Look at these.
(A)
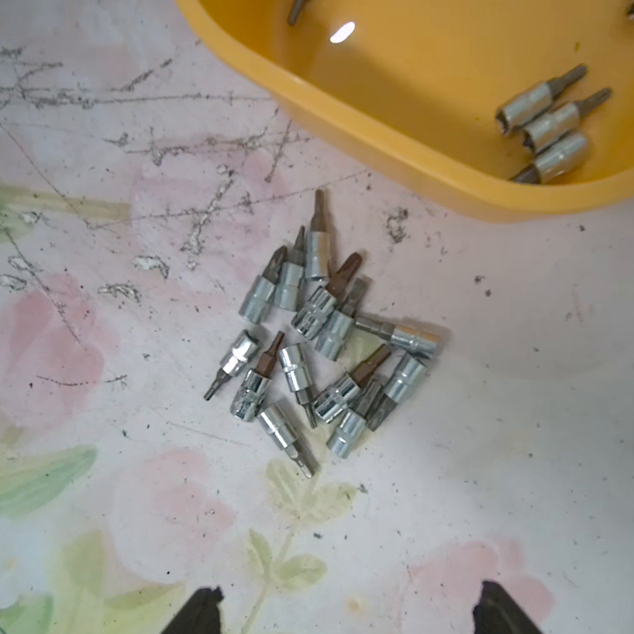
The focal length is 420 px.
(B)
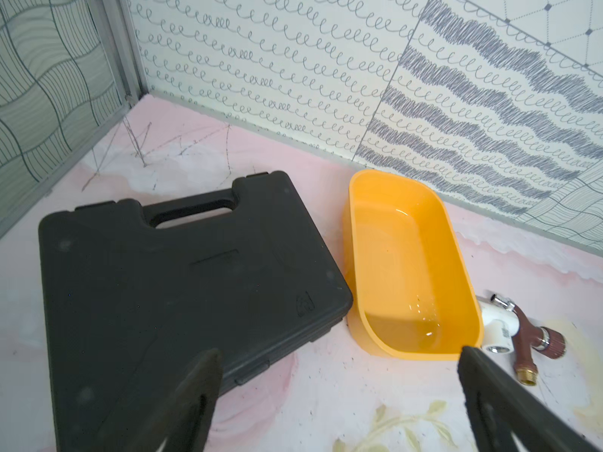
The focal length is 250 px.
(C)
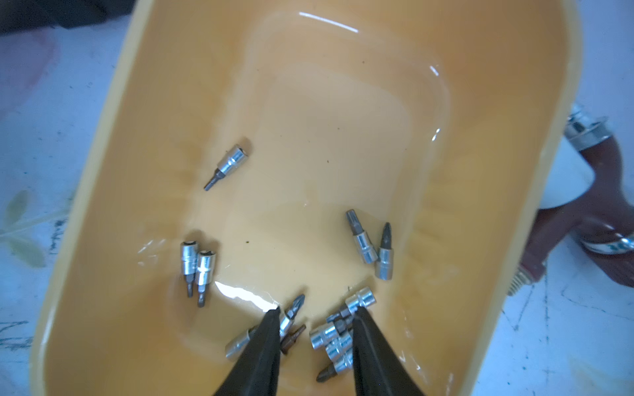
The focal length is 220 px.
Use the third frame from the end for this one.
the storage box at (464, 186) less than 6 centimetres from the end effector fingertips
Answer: no
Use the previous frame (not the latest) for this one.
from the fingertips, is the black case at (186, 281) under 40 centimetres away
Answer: yes
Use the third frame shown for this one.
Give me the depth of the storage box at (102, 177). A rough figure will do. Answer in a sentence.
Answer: Along the camera's viewing axis, the storage box at (102, 177) is 9 centimetres out.
